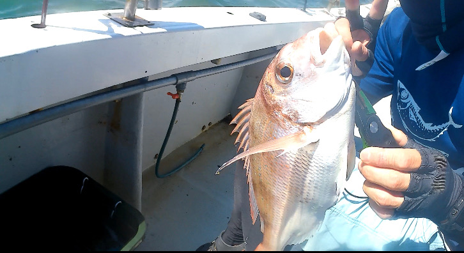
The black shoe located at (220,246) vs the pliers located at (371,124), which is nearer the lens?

the pliers

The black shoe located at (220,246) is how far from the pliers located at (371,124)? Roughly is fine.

35 cm

